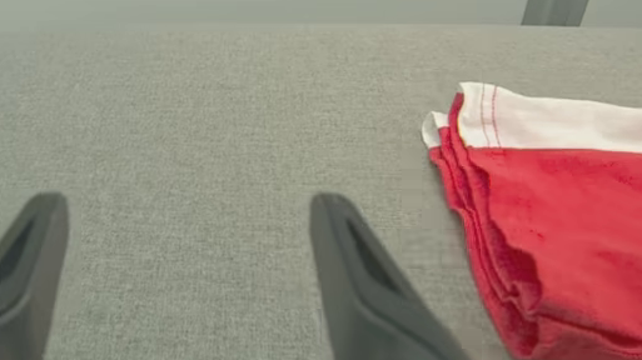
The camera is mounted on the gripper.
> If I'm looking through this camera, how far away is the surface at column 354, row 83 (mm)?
398 mm
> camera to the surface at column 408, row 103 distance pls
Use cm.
37.9 cm
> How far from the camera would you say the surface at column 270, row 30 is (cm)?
47.6 cm
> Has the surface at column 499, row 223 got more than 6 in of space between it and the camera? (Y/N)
Y
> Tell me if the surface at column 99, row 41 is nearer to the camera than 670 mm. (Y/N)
Y
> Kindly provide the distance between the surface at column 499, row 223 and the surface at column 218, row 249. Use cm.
11.5 cm
